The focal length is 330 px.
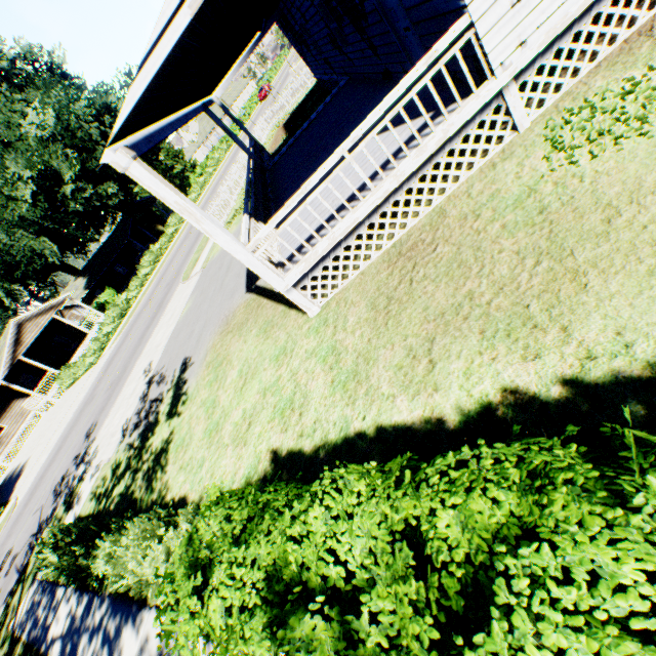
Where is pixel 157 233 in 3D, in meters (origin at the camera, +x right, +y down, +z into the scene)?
(-21.61, -12.01, 41.53)

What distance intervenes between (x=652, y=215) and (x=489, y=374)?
7.73 ft

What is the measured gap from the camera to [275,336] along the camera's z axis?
789 centimetres

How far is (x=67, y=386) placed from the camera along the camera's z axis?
1198 inches

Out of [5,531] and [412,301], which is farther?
[5,531]

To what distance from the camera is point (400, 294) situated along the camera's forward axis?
5.57m

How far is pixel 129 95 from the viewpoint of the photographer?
4.45 meters

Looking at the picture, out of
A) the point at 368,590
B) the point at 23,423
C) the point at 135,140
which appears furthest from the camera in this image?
the point at 23,423

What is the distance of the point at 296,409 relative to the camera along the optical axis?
5852 millimetres

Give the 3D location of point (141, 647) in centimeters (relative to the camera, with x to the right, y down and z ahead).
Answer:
(-295, 506, 520)

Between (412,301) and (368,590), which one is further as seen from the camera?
(412,301)

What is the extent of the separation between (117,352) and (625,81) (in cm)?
2659

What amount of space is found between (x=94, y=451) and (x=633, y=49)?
18637mm

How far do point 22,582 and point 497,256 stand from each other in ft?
54.6

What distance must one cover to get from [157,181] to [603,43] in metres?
7.28

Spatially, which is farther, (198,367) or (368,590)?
(198,367)

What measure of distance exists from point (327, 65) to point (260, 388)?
1556cm

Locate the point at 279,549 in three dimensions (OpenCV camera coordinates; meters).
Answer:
(-0.34, 1.54, 2.28)

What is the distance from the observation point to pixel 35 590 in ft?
31.3

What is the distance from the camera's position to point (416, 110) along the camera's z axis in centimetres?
684

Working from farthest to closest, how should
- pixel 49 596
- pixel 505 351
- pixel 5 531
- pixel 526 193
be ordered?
pixel 5 531, pixel 49 596, pixel 526 193, pixel 505 351

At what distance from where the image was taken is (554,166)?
4746 mm

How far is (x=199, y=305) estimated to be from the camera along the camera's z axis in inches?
562
